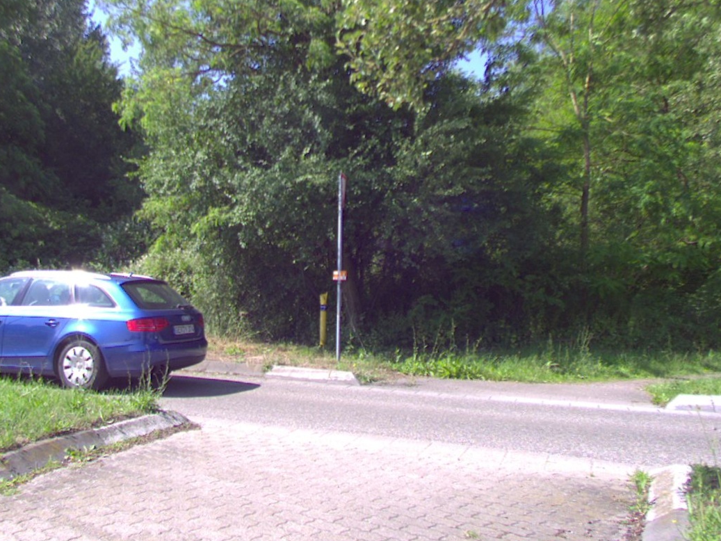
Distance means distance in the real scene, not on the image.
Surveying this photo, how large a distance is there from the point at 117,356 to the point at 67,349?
699 mm

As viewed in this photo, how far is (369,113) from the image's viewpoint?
12.4 metres

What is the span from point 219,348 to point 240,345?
0.87 ft

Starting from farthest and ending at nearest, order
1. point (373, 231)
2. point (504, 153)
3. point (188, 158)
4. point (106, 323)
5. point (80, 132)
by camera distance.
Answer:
point (80, 132) > point (373, 231) > point (188, 158) > point (504, 153) > point (106, 323)

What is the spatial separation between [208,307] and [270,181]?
452cm

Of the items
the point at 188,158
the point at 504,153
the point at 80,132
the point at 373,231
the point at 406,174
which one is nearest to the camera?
the point at 406,174

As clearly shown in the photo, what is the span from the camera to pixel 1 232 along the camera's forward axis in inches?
790

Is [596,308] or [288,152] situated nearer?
[288,152]

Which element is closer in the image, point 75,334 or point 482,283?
point 75,334

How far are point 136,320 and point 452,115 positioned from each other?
6777mm

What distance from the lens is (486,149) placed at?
12.2 meters

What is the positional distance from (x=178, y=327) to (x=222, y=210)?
18.7 ft

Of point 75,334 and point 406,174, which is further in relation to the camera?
point 406,174

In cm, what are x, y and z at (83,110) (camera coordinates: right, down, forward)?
(-1156, -652, 2757)

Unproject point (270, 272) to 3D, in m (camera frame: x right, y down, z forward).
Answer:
(-1.97, 0.06, 15.04)

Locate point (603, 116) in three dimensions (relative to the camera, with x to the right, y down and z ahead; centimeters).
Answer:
(503, -316, 1553)

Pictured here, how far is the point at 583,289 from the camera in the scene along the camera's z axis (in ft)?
53.0

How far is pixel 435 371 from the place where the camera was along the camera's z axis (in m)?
10.7

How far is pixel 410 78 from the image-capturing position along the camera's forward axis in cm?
395

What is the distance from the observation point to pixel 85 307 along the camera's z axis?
7960 mm

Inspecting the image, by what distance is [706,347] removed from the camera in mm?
14727

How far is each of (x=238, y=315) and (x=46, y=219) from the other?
15945mm

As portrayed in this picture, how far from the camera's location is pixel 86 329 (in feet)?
25.2
